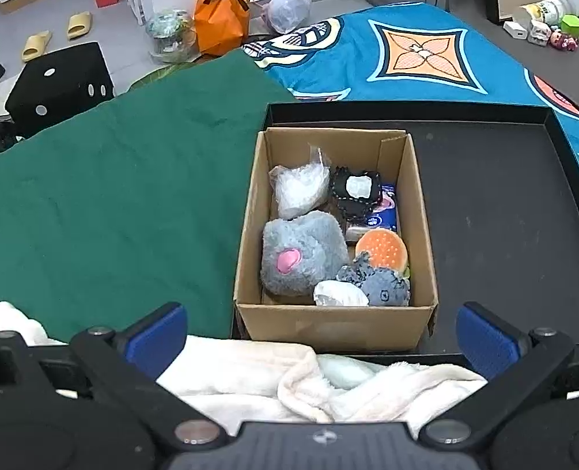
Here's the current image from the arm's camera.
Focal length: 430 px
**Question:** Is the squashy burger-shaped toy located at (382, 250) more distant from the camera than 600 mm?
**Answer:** no

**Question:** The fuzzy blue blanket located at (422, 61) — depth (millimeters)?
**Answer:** 616 mm

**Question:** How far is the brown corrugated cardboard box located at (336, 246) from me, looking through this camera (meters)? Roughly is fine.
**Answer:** 0.37 m

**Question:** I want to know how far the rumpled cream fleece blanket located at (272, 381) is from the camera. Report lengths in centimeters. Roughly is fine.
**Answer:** 31 cm

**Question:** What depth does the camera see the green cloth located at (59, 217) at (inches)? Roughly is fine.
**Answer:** 19 in

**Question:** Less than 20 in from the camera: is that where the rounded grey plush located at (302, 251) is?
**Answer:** yes

